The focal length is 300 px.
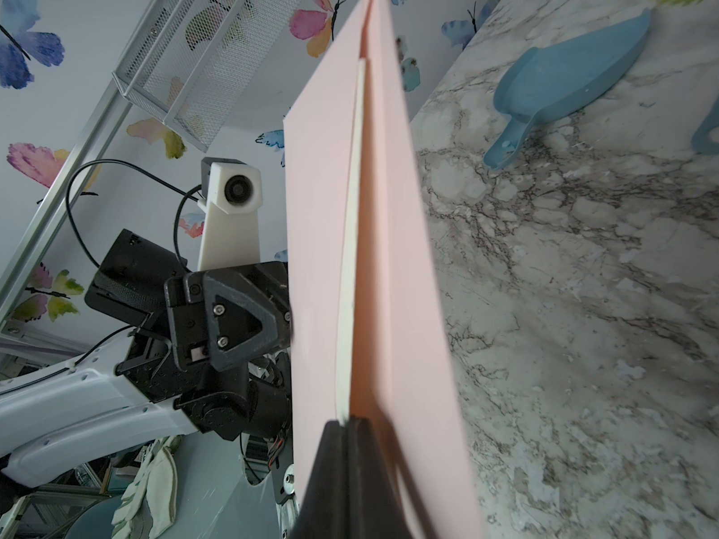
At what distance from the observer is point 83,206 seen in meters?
0.486

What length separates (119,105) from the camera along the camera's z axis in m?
0.421

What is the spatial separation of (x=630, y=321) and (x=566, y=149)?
7.16 inches

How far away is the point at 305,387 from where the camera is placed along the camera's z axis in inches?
5.63

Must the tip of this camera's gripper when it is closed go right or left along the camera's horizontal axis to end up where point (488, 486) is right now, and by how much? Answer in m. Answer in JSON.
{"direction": "right", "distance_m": 0.105}

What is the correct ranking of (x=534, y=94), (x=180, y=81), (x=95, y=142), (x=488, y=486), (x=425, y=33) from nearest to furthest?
(x=488, y=486) < (x=534, y=94) < (x=95, y=142) < (x=180, y=81) < (x=425, y=33)

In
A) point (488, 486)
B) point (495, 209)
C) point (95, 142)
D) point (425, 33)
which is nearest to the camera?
point (488, 486)

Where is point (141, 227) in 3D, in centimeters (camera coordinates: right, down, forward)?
(-40.9, -7.3, 53.7)

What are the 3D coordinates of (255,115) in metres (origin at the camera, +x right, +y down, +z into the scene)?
(-0.193, -0.264, 0.542)

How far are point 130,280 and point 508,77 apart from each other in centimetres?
49.2

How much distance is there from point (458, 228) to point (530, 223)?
0.267ft

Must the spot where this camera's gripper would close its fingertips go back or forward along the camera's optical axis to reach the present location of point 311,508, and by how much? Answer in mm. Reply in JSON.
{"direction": "back", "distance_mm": 33}

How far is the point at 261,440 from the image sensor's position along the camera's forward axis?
16.91 inches

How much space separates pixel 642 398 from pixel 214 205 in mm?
304

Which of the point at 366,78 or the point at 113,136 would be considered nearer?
the point at 366,78

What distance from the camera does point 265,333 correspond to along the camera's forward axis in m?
0.162

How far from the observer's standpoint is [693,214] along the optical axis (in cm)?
23.7

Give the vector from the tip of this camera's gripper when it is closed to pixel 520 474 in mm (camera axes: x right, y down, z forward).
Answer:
(125, 92, 139)

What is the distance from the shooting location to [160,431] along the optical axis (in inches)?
12.51

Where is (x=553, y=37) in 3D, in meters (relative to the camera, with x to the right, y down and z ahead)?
(0.257, -0.289, 0.420)

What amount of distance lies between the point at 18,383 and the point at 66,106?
40.0cm

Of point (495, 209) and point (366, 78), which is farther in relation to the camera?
point (495, 209)

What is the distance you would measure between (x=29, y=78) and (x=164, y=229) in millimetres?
265

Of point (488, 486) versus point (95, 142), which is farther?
point (95, 142)

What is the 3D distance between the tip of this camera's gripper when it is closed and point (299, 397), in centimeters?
6.3

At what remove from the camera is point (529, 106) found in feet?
1.215

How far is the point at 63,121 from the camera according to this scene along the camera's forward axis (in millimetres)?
440
